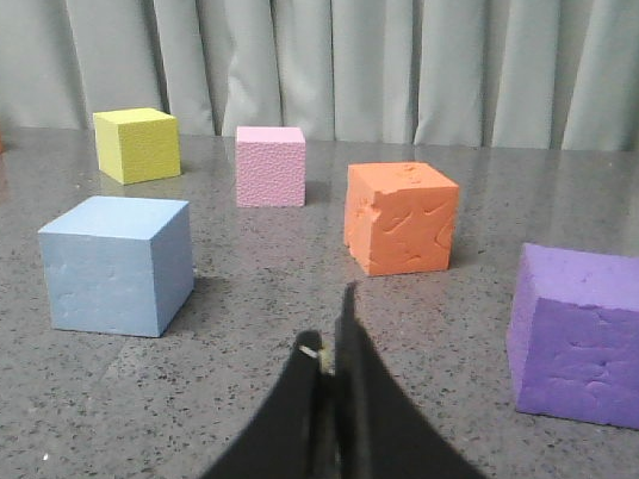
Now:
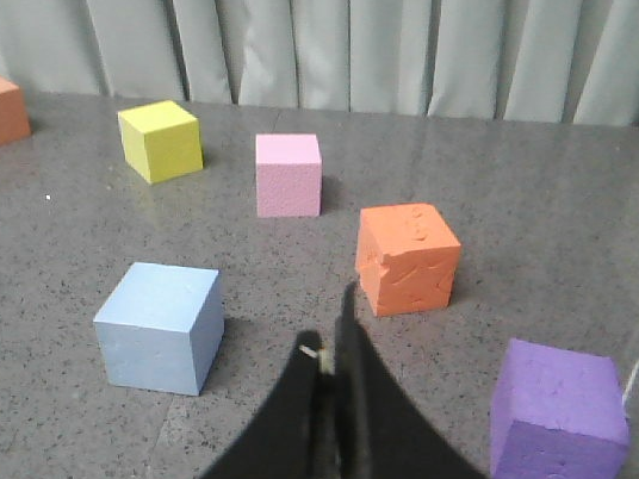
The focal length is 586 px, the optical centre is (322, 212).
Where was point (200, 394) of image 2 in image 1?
[162, 336]
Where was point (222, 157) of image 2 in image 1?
[201, 168]
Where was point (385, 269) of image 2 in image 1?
[377, 213]
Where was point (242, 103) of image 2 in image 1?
[225, 134]
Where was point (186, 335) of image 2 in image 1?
[146, 245]
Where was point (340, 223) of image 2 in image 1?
[326, 211]
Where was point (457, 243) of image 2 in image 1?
[454, 185]
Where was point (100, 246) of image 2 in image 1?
hidden
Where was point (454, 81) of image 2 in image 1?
[439, 107]
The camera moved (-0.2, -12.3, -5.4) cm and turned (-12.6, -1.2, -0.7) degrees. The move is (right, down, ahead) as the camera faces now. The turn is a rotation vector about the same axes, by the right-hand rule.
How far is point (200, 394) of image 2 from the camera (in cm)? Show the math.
Same point in image 1: (162, 336)
Lens distortion: small
Corrected for the turn = (162, 336) rotated by (12.6, 1.2, 0.7) degrees = (178, 203)
Shift in y = 203 − 394 = -191 px
Pixels from centre = 203 − 212 = -9 px
Depth = (focal length × move down − pixels from centre × move ahead) / shift = (586 × (-12.3) − (-9) × (-5.4)) / (-191) = (-7207.8 − 48.6) / (-191) = -7256.4 / (-191) = 38.0 cm
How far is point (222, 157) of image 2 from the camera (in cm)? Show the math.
Same point in image 1: (201, 168)
Lens distortion: small
Corrected for the turn = (201, 168) rotated by (12.6, 1.2, 0.7) degrees = (210, 33)
Shift in y = 33 − 157 = -124 px
Pixels from centre = 33 − 212 = -179 px
Depth = (focal length × move down − pixels from centre × move ahead) / shift = (586 × (-12.3) − (-179) × (-5.4)) / (-124) = (-7207.8 − 966.6) / (-124) = -8174.4 / (-124) = 65.9 cm
